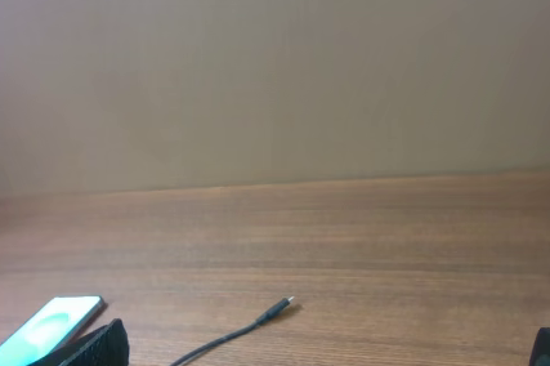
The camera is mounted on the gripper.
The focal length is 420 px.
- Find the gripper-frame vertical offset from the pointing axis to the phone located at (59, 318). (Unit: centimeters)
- 22.2cm down
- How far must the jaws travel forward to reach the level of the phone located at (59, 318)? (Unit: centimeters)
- 25.9cm
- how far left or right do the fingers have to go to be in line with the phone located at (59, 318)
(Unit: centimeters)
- 27.8cm to the left
